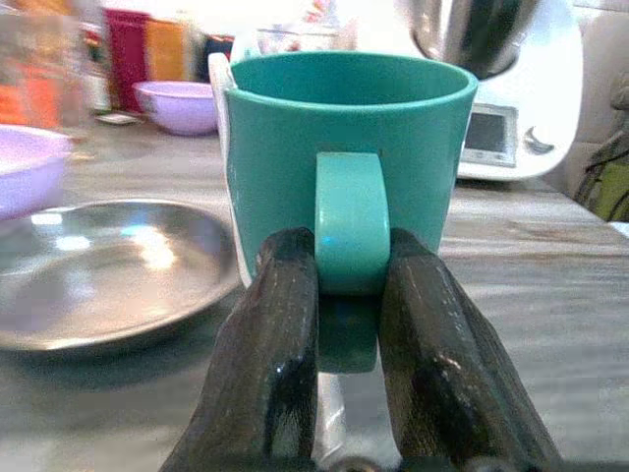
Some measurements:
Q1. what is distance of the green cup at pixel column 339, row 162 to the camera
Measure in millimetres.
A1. 92

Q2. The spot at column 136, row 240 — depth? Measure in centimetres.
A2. 27.4

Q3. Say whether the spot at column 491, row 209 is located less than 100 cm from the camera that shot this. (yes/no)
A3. Yes.

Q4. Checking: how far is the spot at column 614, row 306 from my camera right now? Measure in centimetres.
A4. 29.6

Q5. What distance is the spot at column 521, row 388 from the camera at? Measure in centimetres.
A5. 6.1

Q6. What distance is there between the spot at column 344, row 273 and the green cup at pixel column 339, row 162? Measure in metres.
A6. 0.028

